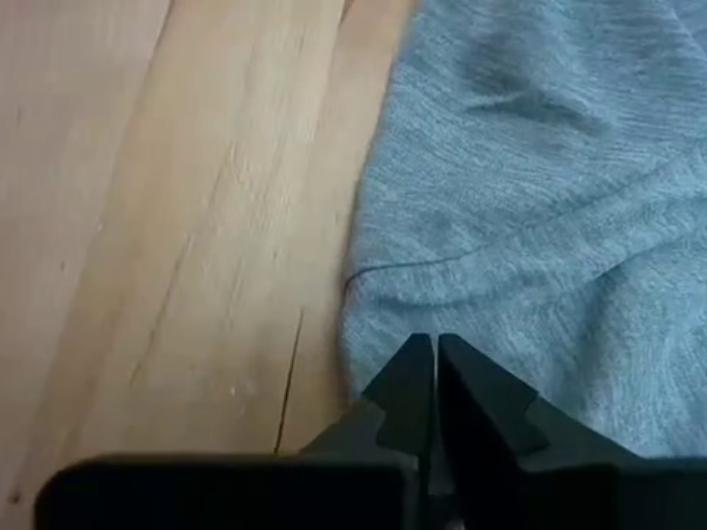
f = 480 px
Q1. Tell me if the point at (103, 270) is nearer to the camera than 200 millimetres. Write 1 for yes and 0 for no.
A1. 1

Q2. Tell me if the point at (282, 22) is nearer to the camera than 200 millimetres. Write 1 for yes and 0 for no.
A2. 1

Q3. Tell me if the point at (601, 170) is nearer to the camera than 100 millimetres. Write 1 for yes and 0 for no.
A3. 0

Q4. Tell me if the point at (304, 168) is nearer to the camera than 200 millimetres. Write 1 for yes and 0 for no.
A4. 1

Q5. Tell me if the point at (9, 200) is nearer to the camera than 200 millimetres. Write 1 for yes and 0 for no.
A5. 1

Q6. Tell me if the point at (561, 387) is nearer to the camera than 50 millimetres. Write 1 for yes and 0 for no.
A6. 0

